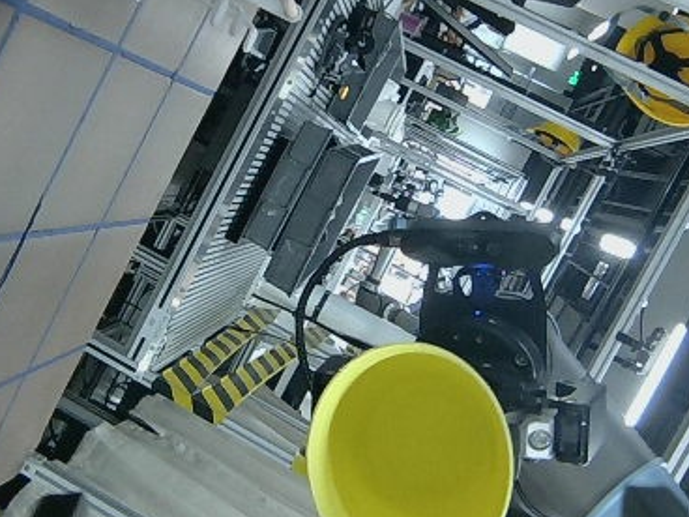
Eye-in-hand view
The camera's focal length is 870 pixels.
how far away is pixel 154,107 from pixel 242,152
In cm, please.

82.1 cm

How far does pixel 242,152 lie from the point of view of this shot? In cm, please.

The camera is 199.6 cm from pixel 242,152.

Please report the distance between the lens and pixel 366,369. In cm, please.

Approximately 33.2 cm.

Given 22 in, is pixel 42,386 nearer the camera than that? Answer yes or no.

No

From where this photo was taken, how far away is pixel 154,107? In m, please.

About 1.177 m from the camera.

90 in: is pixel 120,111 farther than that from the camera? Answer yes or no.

No

